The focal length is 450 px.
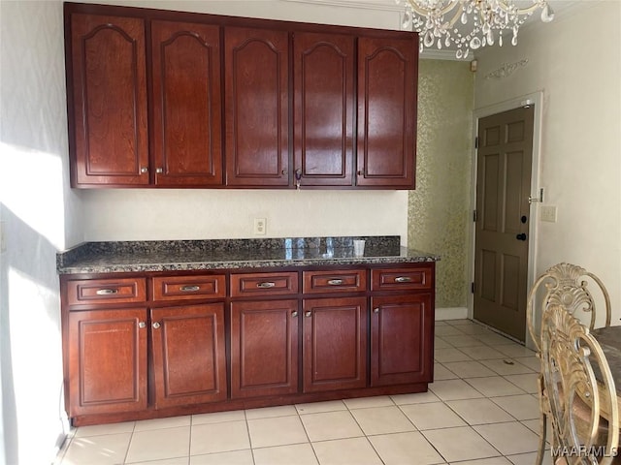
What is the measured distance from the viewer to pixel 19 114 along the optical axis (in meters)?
1.95

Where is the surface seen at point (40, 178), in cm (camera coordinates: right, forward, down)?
(-132, 220, -26)

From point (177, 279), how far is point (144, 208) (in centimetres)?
73

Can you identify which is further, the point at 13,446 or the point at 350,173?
the point at 350,173

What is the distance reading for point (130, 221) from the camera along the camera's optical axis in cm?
299

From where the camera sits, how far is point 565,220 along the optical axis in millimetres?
3391

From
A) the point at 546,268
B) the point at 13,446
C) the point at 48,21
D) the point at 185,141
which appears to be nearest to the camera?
the point at 13,446

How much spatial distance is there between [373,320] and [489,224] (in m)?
2.11

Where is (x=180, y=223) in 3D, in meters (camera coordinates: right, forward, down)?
(-0.88, 3.06, -0.06)

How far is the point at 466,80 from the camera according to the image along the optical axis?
4488 millimetres

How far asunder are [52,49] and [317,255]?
1.86 m

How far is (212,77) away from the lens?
2725mm

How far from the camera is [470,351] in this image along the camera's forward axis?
12.4 feet

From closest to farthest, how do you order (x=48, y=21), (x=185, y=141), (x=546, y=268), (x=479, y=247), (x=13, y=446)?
(x=13, y=446), (x=48, y=21), (x=185, y=141), (x=546, y=268), (x=479, y=247)

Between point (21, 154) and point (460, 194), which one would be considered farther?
point (460, 194)

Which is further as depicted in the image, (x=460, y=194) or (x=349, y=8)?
(x=460, y=194)

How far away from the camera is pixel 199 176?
2758 millimetres

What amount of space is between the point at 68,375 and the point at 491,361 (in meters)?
2.94

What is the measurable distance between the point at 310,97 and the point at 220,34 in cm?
65

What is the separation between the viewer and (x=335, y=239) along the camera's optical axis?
3299 millimetres

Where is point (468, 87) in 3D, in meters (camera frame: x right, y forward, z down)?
(1.57, 4.50, -1.44)

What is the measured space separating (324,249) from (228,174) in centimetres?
87

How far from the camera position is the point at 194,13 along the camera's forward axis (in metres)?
2.71
